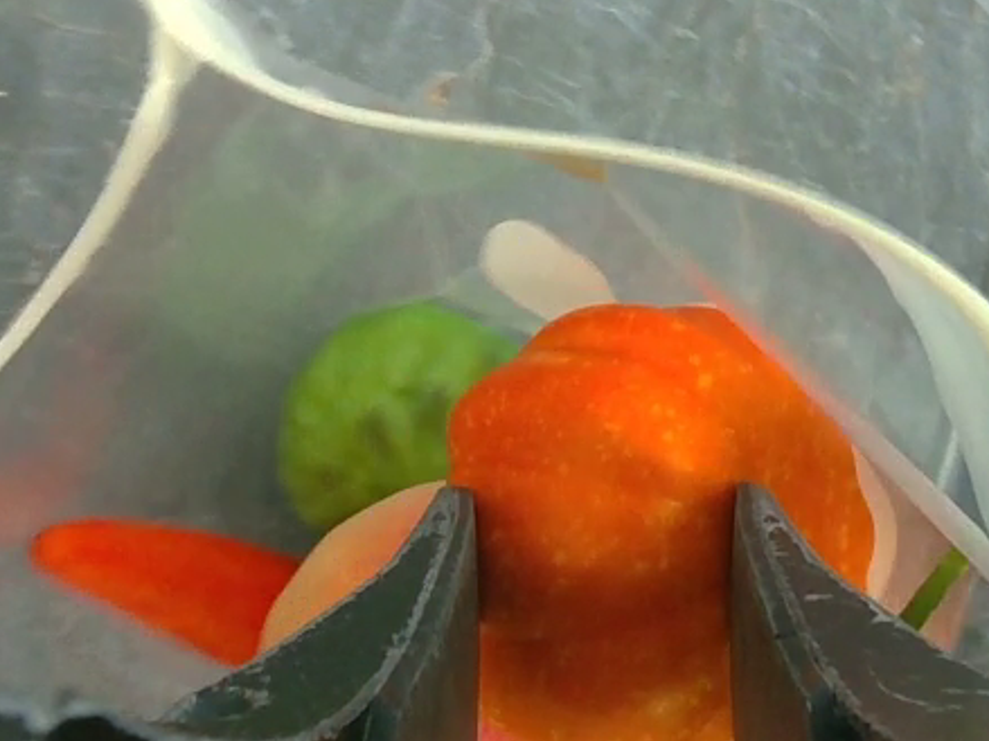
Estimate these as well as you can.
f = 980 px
[request] Tell me the along-axis distance from the gripper's tips to the food located at x=399, y=363. Give it in cm. Answer in JSON.
[reply] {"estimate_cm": 8.1}
[request] Is the food located at x=399, y=363 located on the left relative to the gripper in this image? Answer in JSON.
[reply] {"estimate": true}
